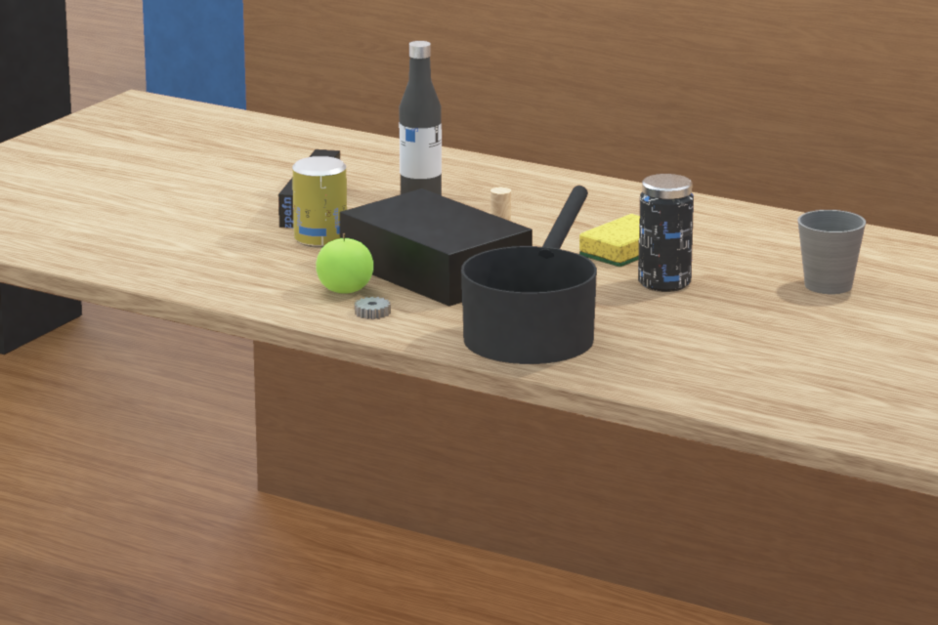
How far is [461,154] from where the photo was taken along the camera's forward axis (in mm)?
4312

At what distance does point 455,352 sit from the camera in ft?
11.72

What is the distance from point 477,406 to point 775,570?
1.943ft

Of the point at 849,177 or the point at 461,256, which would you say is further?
the point at 849,177

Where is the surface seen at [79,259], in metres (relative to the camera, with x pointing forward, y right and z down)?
(3.887, -0.530, -0.072)

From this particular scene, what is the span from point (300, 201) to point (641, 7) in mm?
828

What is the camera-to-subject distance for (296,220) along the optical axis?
393.0cm

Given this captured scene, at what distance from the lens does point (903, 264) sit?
386.7 cm

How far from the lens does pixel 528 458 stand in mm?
4875

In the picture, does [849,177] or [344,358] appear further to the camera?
[849,177]

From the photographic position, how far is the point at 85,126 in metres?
4.45

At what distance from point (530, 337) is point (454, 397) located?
1.40 m

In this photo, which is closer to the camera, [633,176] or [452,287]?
[452,287]

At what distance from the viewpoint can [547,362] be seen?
3537mm

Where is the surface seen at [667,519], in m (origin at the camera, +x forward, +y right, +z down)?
(4.766, 0.332, 0.345)

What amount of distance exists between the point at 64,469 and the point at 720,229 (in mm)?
1756

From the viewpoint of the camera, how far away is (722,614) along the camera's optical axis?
187.29 inches
